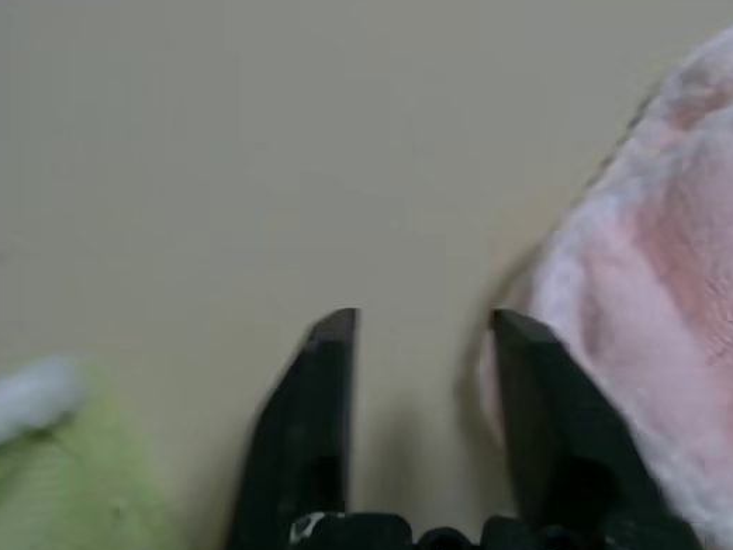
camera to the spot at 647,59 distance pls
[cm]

19.0 cm

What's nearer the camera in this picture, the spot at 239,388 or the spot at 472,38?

the spot at 239,388

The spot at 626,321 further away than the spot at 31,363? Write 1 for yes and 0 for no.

0

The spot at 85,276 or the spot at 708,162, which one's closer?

the spot at 708,162

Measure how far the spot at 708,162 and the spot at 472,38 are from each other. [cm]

9.9 cm

